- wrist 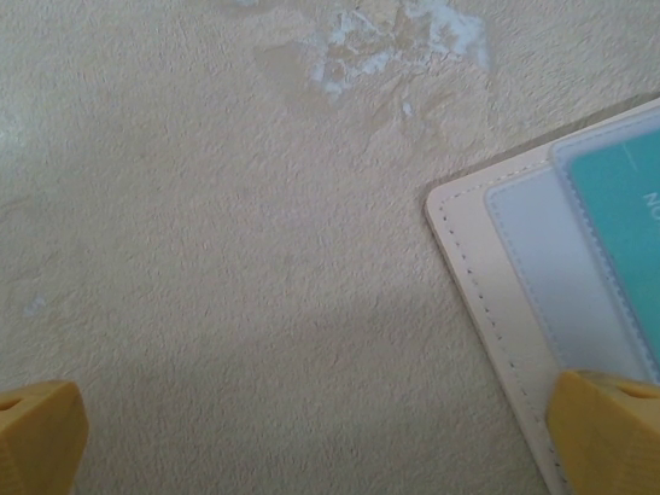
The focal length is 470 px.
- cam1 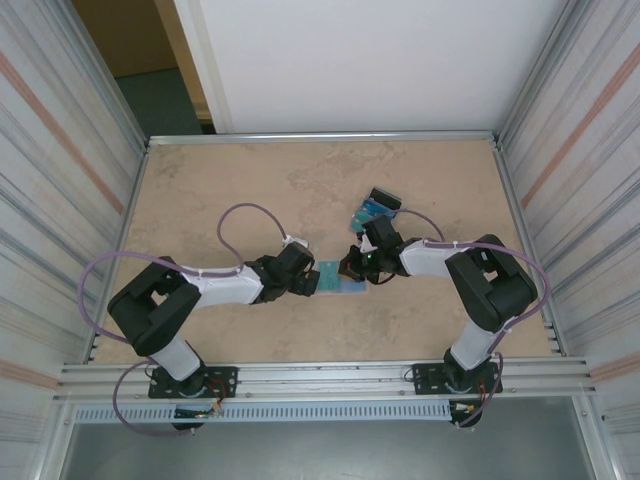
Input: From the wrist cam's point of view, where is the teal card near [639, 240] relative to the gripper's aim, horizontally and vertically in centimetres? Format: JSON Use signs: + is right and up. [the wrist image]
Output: {"right_cm": 7, "up_cm": 3}
